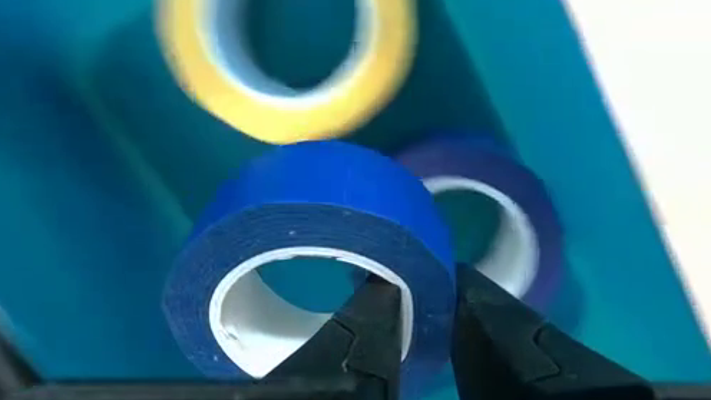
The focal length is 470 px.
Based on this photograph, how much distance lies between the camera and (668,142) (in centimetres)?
13.9

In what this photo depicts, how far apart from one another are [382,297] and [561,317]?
101 millimetres

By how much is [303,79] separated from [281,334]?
75mm

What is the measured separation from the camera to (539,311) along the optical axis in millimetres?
139

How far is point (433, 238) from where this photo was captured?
0.294ft

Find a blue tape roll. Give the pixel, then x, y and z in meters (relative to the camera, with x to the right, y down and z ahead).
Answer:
[313, 253], at (-0.008, 0.010, 0.088)

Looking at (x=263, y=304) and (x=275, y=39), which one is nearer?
(x=263, y=304)

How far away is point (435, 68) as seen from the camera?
138 millimetres

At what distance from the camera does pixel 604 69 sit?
135 mm

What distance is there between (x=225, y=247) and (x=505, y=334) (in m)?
0.053

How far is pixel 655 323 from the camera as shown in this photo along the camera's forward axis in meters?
0.152

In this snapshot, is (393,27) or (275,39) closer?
(393,27)

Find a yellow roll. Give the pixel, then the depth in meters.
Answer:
[288,36], 0.140 meters

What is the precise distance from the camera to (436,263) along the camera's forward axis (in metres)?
0.087

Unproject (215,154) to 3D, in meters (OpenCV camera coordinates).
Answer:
(-0.045, -0.015, 0.154)

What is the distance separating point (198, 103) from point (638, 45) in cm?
13.4

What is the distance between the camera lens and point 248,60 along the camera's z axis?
136mm

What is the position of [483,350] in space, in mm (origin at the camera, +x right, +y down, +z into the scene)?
(21, 25, 74)

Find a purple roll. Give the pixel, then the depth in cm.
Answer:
(495, 230), 15.0 cm

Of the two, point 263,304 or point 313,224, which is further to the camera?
point 263,304
